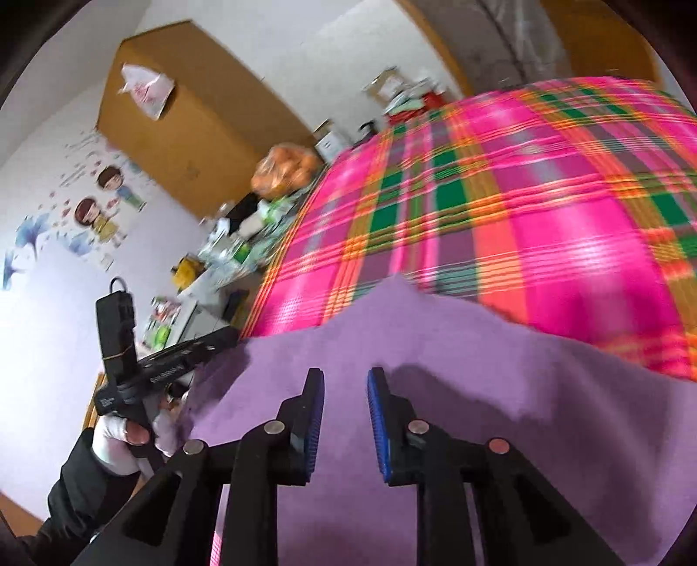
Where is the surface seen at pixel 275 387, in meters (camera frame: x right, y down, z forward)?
(-0.055, 0.064, 0.198)

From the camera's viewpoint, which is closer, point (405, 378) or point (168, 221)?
point (405, 378)

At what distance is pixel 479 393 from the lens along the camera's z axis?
11.1 cm

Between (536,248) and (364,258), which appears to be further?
(364,258)

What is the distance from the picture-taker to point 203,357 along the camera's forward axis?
236 mm

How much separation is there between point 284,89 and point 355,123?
50.9 cm

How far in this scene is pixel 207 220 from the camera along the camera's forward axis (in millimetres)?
1055

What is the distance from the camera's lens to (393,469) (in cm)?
6.6

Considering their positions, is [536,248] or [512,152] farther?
[512,152]

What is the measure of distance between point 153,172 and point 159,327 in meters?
1.052

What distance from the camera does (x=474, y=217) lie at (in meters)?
0.189

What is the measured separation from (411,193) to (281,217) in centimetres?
76.0

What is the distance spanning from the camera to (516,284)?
0.455 feet

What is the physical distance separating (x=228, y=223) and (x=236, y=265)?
0.234 m

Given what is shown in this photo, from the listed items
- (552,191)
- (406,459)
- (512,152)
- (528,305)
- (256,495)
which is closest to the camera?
(256,495)

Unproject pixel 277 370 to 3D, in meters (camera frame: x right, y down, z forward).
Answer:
(-0.056, 0.053, 0.208)

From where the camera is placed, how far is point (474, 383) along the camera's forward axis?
0.116 m

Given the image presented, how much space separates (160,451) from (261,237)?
0.886m

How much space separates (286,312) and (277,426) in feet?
0.694

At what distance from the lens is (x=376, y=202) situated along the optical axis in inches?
11.67

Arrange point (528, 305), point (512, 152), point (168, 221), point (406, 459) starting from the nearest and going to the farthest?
1. point (406, 459)
2. point (528, 305)
3. point (512, 152)
4. point (168, 221)

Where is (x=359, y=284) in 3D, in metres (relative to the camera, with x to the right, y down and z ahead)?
(0.012, -0.019, 0.233)

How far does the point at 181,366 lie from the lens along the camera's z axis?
0.676ft
